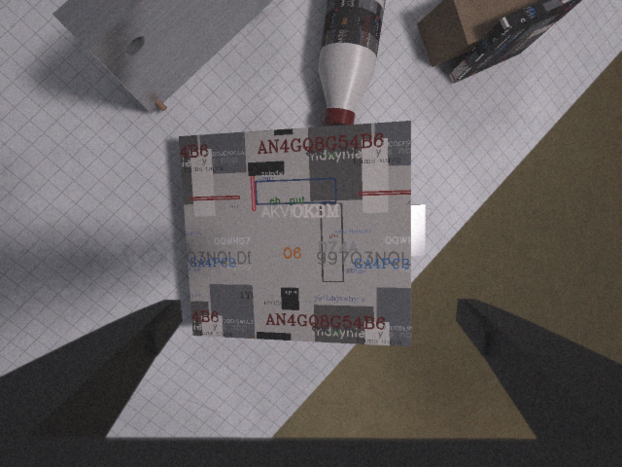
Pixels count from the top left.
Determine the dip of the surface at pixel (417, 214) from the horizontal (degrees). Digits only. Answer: 0
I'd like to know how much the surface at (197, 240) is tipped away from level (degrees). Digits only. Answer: 24
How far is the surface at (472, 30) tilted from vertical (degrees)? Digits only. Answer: 90
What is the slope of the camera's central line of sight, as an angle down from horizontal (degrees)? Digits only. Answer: 76
